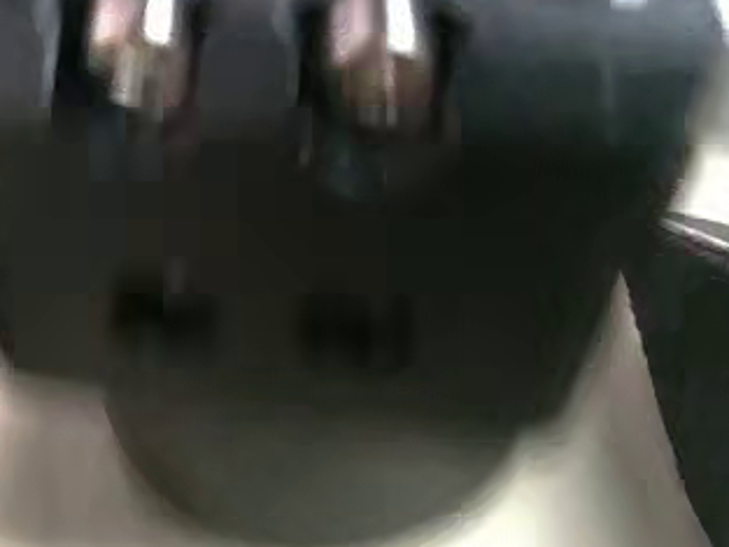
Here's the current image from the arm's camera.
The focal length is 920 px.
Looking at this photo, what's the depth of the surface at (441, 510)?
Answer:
I'd say 9.1 centimeters.
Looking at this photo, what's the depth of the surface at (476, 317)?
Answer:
I'd say 5.2 centimeters.
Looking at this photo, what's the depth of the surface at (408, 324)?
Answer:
I'd say 5.2 centimeters.
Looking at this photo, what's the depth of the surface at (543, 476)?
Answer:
I'd say 9.7 centimeters.
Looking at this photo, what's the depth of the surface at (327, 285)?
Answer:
I'd say 5.0 centimeters.
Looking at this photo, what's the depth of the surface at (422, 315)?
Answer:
I'd say 5.2 centimeters.
